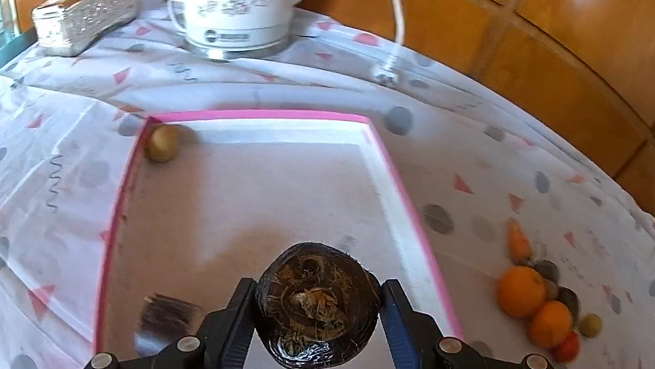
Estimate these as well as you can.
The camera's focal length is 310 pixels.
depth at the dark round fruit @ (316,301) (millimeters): 96
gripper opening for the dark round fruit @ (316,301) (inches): 1.7
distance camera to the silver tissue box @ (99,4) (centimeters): 30.7
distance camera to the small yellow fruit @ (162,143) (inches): 8.0
